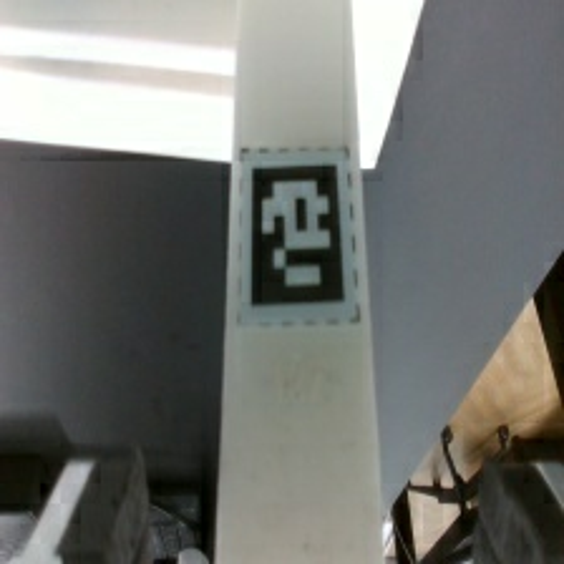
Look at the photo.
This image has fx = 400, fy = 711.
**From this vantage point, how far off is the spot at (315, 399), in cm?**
8.5

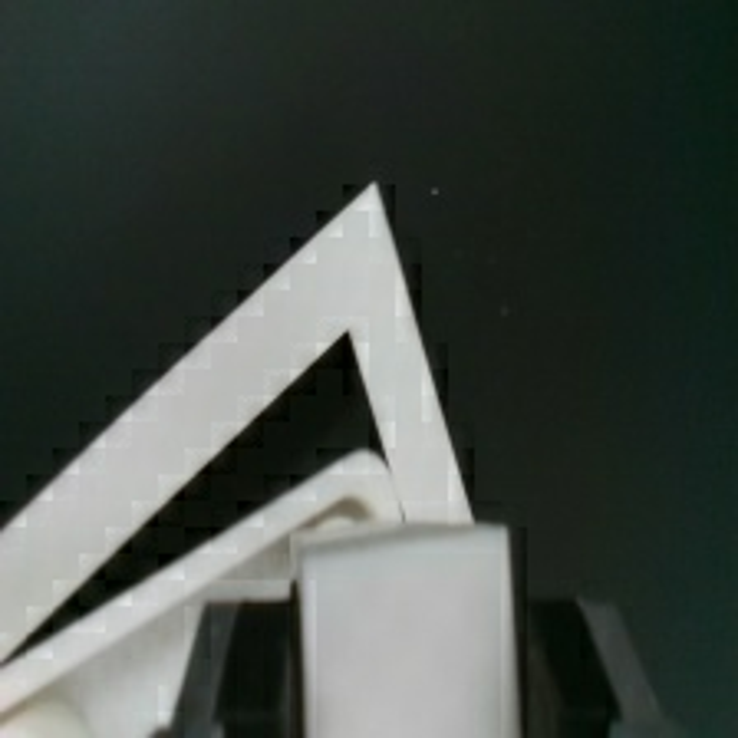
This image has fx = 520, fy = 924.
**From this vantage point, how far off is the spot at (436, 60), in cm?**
20.0

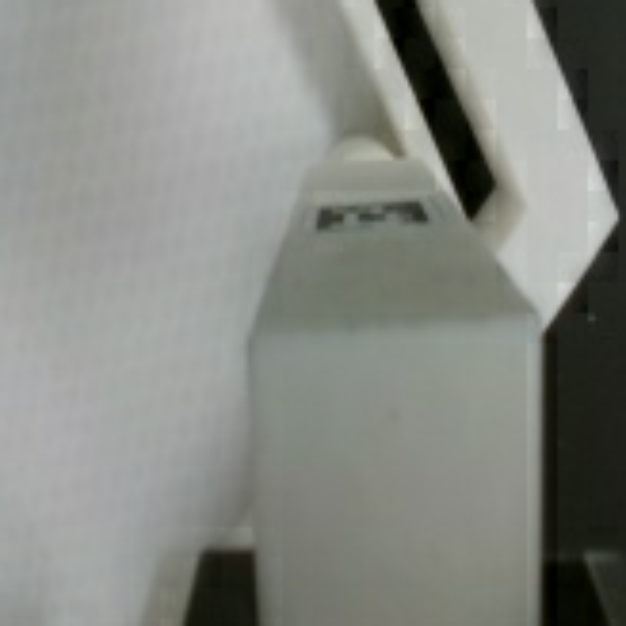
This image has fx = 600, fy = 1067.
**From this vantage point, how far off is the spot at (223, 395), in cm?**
20.5

